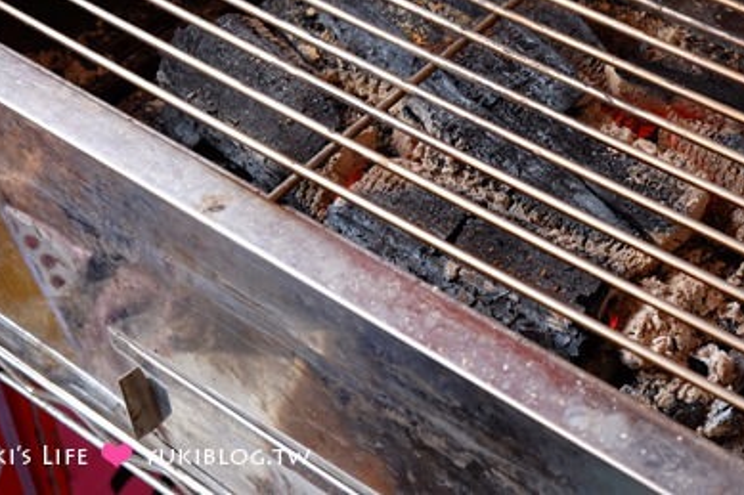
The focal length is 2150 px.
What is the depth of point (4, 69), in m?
0.906
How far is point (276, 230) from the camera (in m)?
0.848
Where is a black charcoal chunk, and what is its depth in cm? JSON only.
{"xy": [555, 172], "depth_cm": 93.0}
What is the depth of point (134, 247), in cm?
89.8
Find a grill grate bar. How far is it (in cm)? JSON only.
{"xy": [559, 159], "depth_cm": 88.9}
